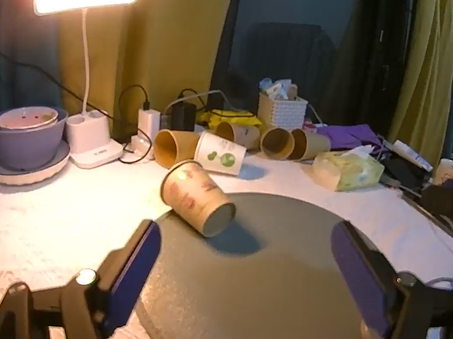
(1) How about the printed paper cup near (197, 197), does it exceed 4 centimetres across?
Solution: yep
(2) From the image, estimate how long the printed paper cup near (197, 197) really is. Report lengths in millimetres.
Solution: Estimated 101 millimetres.
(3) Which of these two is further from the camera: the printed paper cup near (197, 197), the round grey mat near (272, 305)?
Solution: Farther: the printed paper cup
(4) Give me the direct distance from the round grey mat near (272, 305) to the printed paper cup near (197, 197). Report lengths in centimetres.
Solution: About 14.7 centimetres.
